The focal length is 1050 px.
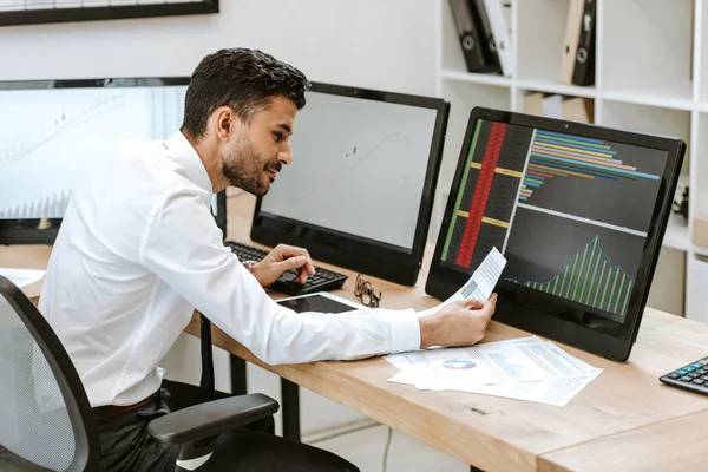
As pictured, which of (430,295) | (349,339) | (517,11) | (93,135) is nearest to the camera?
(349,339)

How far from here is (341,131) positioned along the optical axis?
245 centimetres

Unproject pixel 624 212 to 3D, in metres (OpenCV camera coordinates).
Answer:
(0.48, -0.04, 1.85)

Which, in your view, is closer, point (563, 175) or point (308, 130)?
point (563, 175)

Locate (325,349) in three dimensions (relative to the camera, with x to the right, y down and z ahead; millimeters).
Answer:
(-50, 196, 1816)

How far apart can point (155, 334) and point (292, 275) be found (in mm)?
449

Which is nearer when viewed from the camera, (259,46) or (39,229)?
(39,229)

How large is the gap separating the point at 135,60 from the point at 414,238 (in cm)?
122

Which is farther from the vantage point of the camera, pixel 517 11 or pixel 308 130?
pixel 517 11

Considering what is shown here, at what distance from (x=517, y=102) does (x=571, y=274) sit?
1.39 m

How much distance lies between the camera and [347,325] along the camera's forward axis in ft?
6.00

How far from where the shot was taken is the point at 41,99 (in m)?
2.62

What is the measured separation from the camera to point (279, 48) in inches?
129

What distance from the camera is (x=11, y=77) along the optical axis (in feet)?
9.57

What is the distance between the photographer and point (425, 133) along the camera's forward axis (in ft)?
7.37

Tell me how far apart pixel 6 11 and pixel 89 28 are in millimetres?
234

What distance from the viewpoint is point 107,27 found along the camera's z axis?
3010mm

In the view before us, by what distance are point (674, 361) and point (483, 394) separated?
368mm

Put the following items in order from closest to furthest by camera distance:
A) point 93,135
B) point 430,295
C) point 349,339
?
point 349,339
point 430,295
point 93,135

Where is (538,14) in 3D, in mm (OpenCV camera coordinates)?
(558, -669, 3184)

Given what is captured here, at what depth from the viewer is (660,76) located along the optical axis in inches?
118

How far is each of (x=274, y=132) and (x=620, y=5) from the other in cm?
134

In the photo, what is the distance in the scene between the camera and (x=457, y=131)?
11.5 ft
